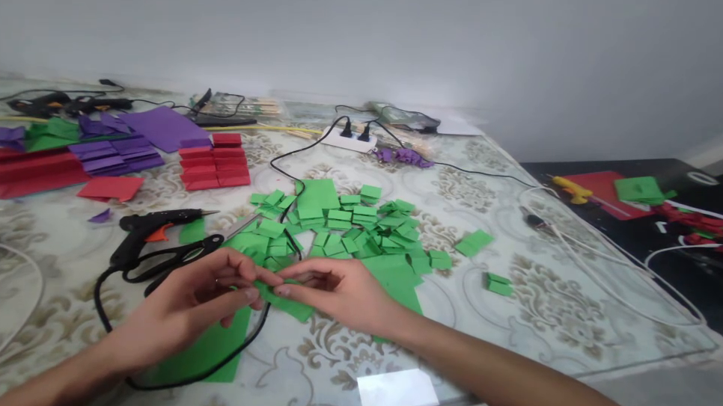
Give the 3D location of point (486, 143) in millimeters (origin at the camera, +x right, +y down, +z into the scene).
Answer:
(361, -236, 770)

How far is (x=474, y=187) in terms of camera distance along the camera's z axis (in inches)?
23.29

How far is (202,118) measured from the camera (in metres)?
0.491

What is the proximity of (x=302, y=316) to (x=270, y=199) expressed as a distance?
0.770 ft

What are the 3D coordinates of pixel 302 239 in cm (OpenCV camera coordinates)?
(-9.4, 7.6, 36.5)

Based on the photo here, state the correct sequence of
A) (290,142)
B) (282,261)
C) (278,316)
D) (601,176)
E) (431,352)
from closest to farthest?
(431,352) → (278,316) → (282,261) → (290,142) → (601,176)

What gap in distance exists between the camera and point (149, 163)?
37.2 cm

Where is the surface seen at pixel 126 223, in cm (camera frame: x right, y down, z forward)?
(-32.0, 3.8, 27.9)

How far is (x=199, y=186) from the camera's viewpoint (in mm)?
368

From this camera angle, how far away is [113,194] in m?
0.306

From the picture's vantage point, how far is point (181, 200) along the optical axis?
1.163ft

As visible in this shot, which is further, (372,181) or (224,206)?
(372,181)

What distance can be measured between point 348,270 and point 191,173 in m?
0.327

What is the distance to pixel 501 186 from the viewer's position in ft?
2.037

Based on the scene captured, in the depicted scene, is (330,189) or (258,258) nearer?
(258,258)

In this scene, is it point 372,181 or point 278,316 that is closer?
point 278,316

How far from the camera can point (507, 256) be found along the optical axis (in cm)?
46.1

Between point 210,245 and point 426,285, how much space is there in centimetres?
32.1

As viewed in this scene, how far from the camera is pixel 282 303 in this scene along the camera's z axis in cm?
24.9

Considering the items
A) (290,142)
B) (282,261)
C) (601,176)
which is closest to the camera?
(282,261)

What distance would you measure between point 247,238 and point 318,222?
0.113 meters

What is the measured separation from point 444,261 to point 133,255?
0.438 meters

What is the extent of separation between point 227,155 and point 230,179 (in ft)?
0.229
